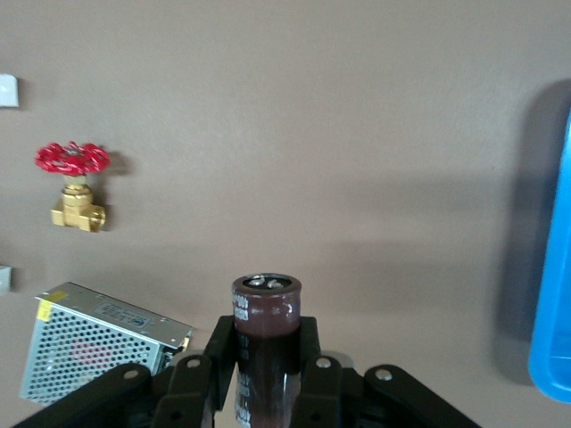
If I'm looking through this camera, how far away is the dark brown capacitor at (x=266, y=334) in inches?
5.4 inches
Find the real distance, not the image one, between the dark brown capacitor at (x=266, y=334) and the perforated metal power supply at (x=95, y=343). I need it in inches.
9.2 inches
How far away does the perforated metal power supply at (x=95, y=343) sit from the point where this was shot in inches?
11.7 inches
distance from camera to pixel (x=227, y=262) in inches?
12.4 inches
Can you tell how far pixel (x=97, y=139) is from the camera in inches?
12.0 inches
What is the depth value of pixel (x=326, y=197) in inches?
11.8 inches
